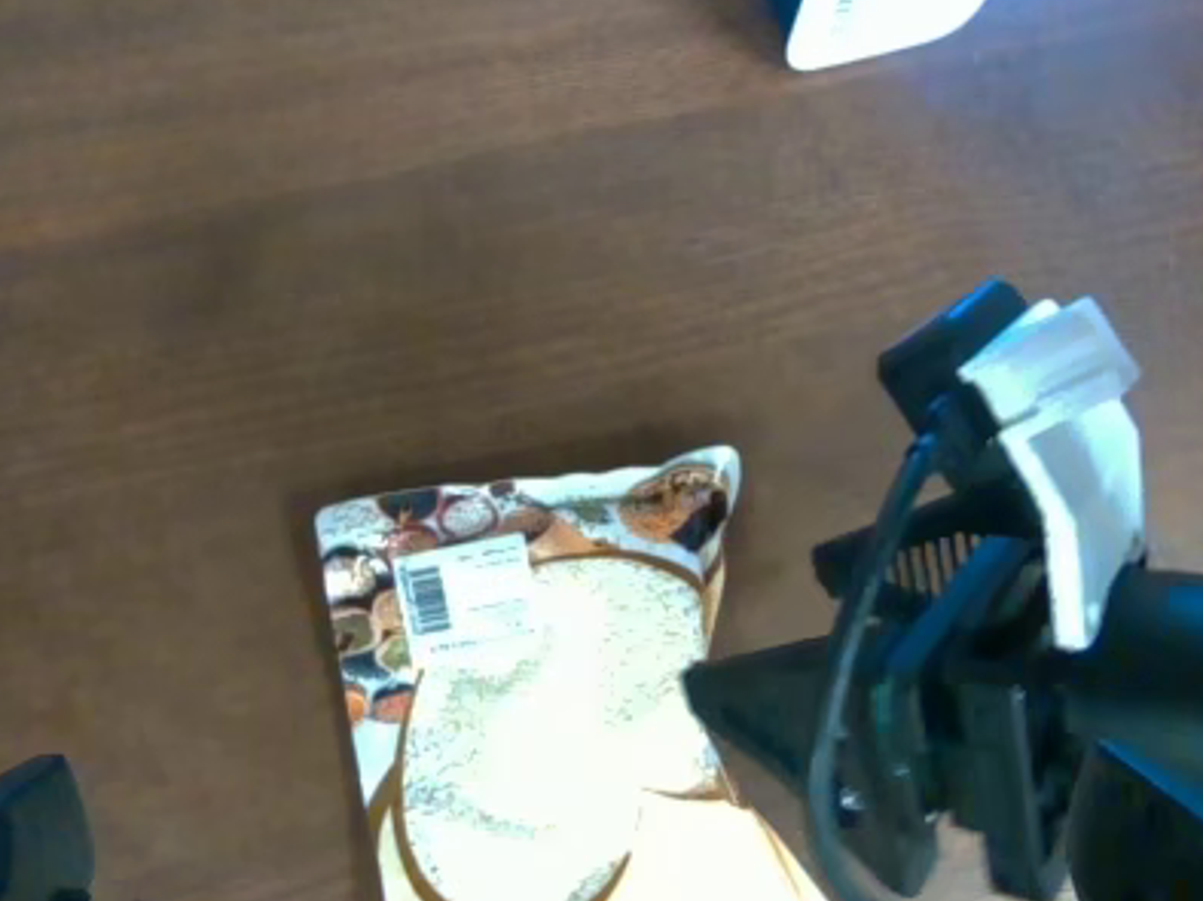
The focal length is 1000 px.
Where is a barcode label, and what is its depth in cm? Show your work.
Position in the image: (465, 584)
Edges: (403, 619), (532, 594)
Span in pixels = √((532 − 403)² + (619 − 594)²) = 131 px
Physical span ≈ 4.8 cm
Depth = focal length × physical span / span in pixels = 1000 × 4.8 / 131 = 36.6 cm
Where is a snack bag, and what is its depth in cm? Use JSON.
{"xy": [587, 878], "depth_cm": 34.1}
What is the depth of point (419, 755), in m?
0.353
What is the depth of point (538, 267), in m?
0.394
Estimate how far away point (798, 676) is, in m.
0.253
